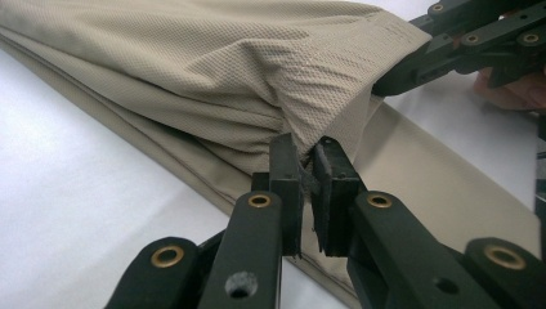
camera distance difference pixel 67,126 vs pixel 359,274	7 centimeters
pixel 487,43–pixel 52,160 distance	22 centimeters
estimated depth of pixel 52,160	13 centimeters
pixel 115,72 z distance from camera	14 centimeters
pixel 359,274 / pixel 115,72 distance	14 centimeters
